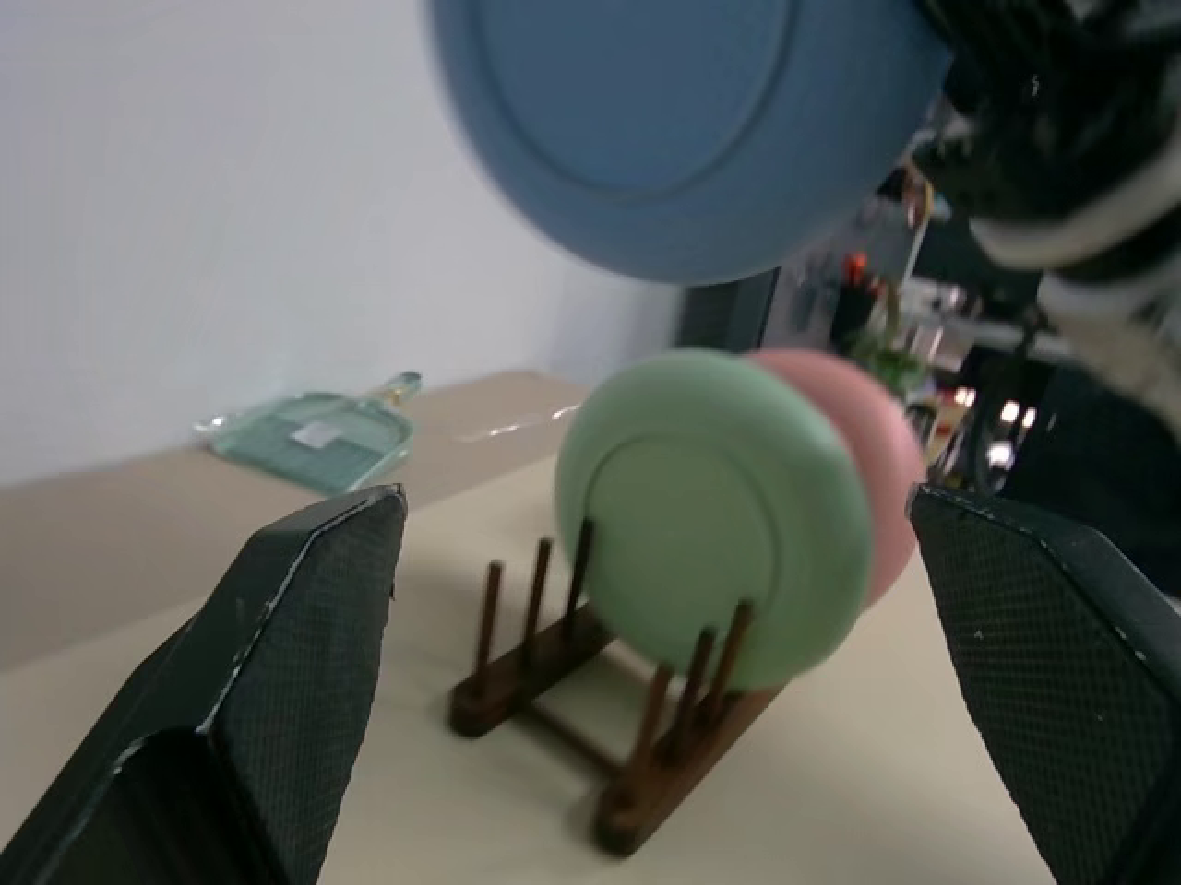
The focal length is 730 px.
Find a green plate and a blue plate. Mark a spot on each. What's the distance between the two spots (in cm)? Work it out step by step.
Green plate: pixel (720, 489), depth ≈ 35.3 cm
Blue plate: pixel (764, 91), depth ≈ 18.7 cm
Gap in the image plane ≈ 11.5 cm
Depth gap = 35.3 − 18.7 = 16.6 cm
Distance = √(gap in the image plane² + depth gap²) = √(11.5² + 16.6²) = 20.2 cm
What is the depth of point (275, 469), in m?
0.59
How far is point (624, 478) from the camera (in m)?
0.39
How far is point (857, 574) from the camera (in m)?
0.34
